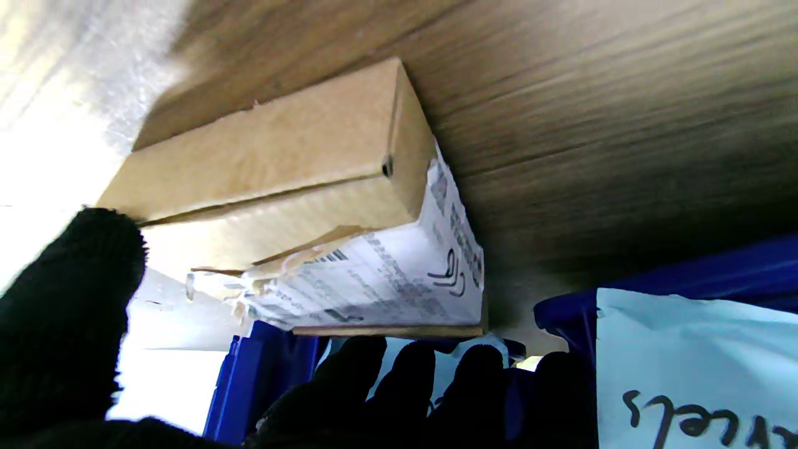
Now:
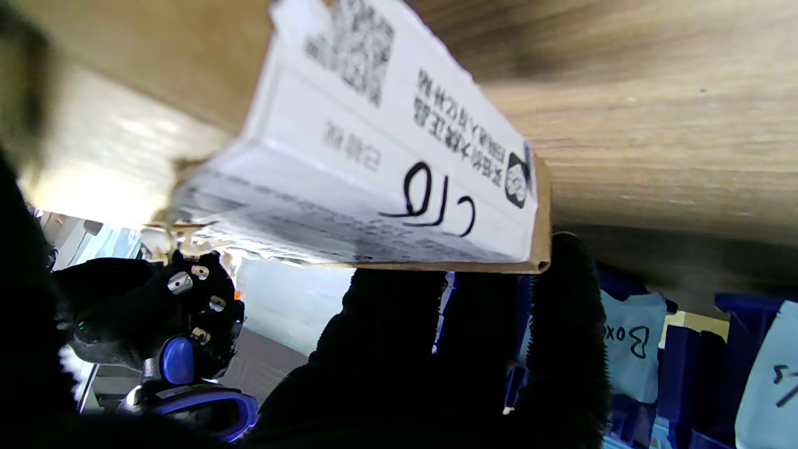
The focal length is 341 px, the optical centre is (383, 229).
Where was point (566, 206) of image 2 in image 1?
hidden
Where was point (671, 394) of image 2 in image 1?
out of view
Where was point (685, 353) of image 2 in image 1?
[520, 413]
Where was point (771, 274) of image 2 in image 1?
[569, 258]
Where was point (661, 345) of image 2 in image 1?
hidden
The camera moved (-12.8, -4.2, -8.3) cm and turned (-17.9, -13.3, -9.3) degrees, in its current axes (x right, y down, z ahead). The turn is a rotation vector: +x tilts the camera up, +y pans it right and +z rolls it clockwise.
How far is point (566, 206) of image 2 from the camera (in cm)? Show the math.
In image 1: hidden, so can't triangulate
Estimated depth ≈ 21.2 cm
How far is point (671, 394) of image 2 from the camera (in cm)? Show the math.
In image 1: out of view, so can't triangulate
Estimated depth ≈ 24.1 cm
